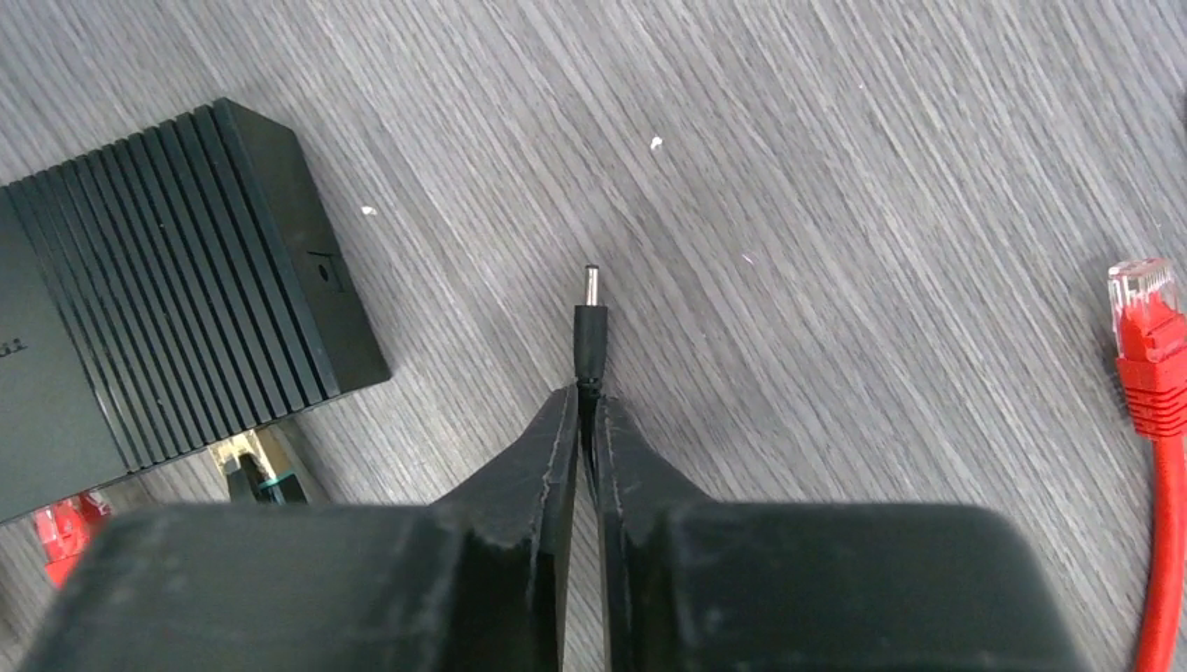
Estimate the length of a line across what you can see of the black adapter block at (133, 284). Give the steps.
Physical size ≈ 6.4 cm
Edges: (86, 156), (195, 448)
Apparent size = √((195 − 86)² + (448 − 156)²) = 312 px
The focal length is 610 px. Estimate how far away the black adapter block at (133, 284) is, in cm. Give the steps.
Distance from the camera = focal length × physical size / apparent size = 610 × 6.4 / 312 = 12.5 cm
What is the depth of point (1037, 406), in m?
0.154
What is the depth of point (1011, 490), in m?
0.155
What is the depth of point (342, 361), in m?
0.130
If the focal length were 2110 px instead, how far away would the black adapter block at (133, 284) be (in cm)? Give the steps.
Distance from the camera = focal length × physical size / apparent size = 2110 × 6.4 / 312 = 43.3 cm
